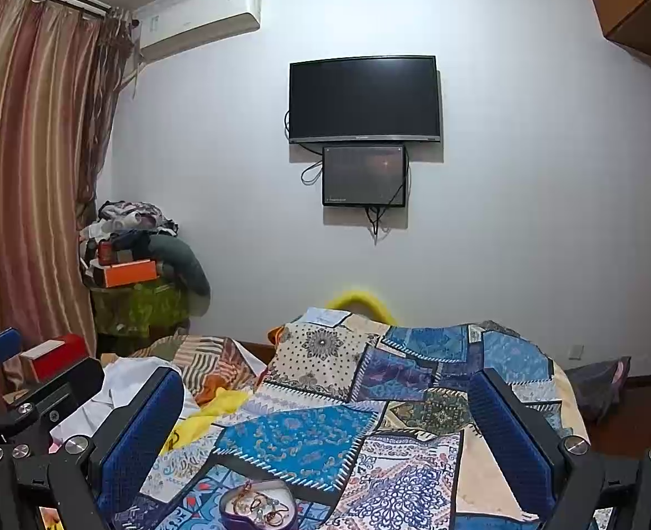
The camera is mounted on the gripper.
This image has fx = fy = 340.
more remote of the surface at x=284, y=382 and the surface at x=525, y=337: The surface at x=525, y=337
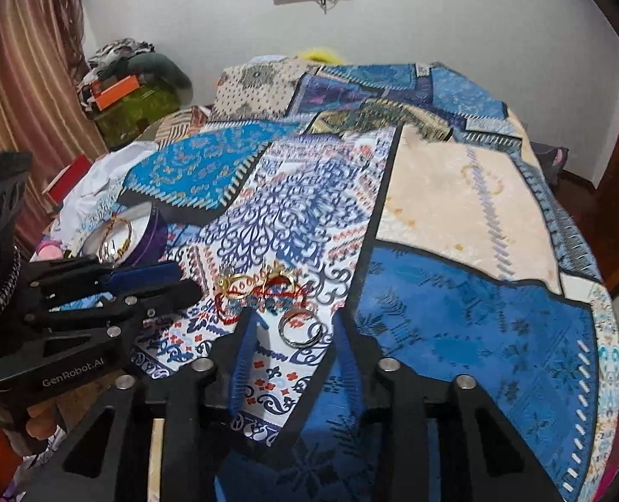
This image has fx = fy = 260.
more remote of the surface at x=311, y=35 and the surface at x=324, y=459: The surface at x=311, y=35
